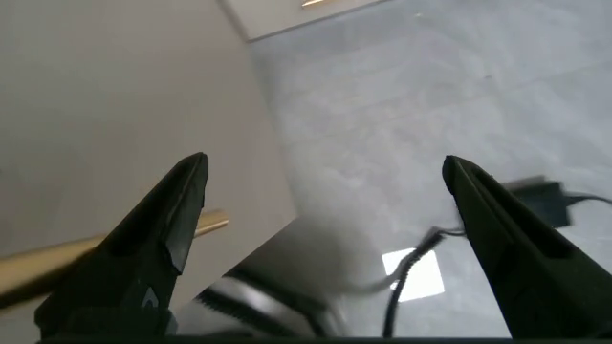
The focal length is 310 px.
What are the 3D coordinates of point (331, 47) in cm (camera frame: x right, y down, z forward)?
(6.2, -29.0, 72.5)

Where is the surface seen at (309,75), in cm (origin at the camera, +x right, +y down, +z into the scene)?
(1.1, -22.6, 72.6)

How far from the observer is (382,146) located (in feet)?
2.29

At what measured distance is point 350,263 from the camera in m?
0.71

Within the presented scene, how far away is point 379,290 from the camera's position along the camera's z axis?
699mm

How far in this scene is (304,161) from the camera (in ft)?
2.34

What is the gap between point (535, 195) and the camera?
703mm

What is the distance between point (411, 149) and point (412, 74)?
170 millimetres

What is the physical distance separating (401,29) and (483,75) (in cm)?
21.0

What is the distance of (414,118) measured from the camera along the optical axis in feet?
2.27

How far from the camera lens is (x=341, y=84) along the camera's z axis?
0.72 metres

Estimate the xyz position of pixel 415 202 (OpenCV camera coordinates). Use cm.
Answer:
(24.5, 6.7, 69.2)

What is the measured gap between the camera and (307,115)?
719mm

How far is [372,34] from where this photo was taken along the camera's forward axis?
28.18 inches

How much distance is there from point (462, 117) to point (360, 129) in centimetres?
23.0

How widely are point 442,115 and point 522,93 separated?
182 mm

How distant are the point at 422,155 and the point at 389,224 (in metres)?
0.17

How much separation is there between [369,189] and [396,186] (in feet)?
0.20
